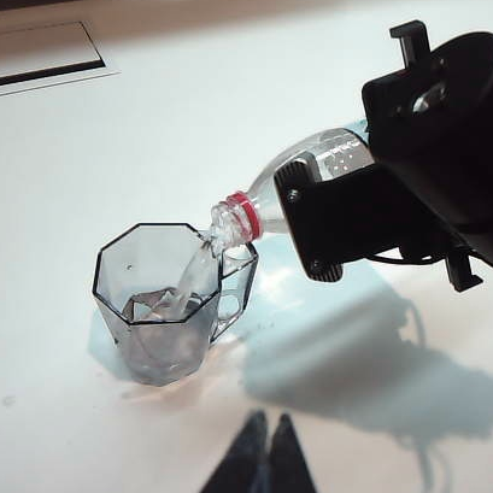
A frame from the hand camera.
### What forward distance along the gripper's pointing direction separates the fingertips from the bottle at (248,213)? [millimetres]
234 millimetres.

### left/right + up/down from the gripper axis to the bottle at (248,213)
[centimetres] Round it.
4 centimetres to the left / 9 centimetres down.

